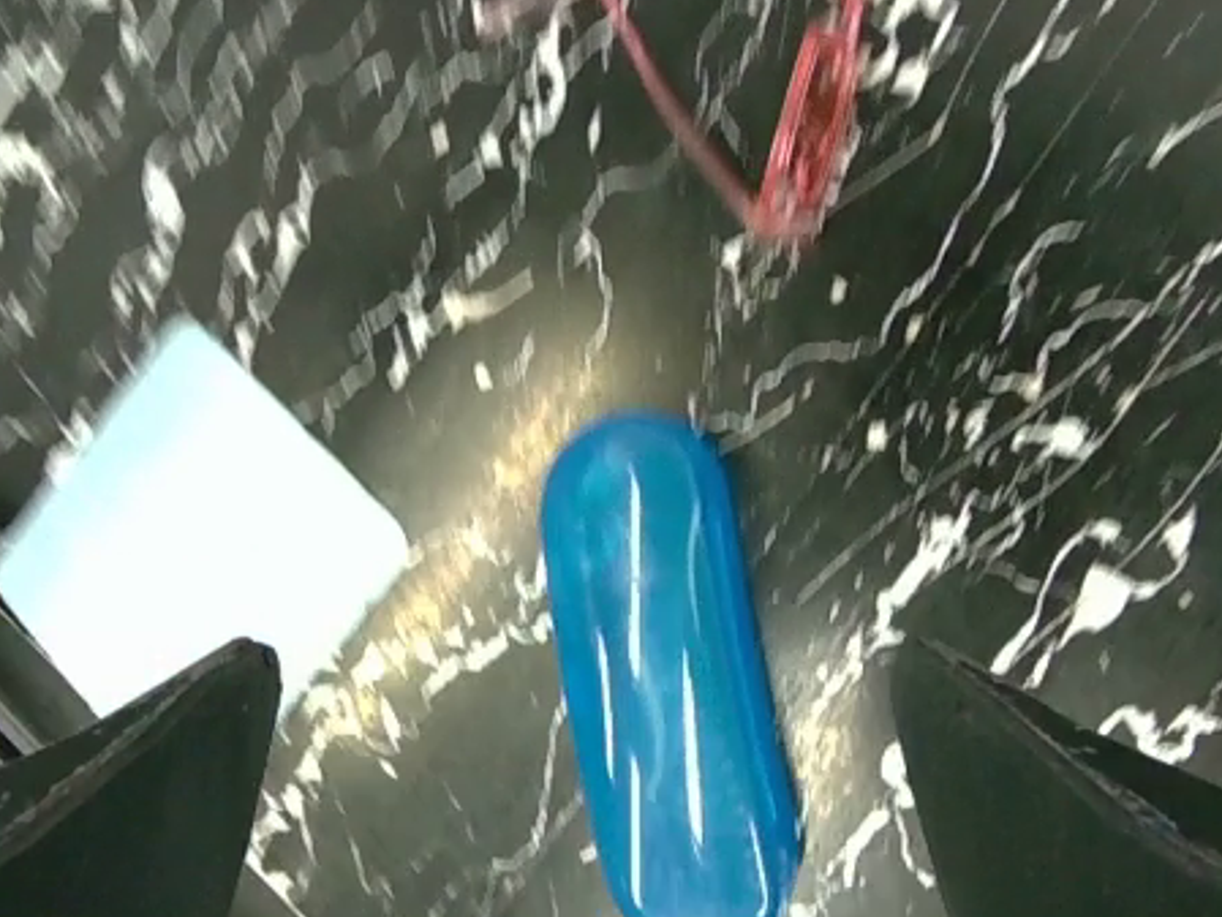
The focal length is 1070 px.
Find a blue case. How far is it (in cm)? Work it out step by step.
Location: (684, 776)
Edges: (569, 711), (766, 669)
Apparent span = sqrt((766 - 569)**2 + (711 - 669)**2) = 201 px
Actual span ~ 6.1 cm
Distance = focal length * actual span / apparent span = 1070 * 6.1 / 201 = 32.5 cm
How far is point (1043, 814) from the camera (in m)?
0.060
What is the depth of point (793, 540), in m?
0.132
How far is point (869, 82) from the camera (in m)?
0.339
